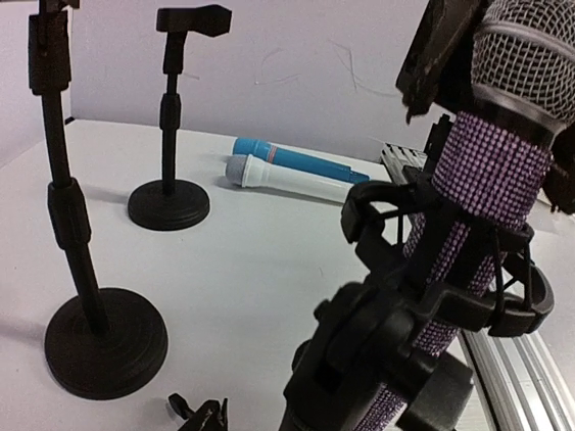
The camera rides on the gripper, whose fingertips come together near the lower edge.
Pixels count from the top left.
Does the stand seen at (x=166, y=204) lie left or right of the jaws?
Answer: Left
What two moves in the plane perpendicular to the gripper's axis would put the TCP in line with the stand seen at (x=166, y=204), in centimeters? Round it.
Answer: Left by 19 cm, then down by 5 cm
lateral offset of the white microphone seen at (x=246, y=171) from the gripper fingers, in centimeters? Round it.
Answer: Left by 10 cm
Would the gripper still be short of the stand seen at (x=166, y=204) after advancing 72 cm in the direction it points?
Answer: Nope
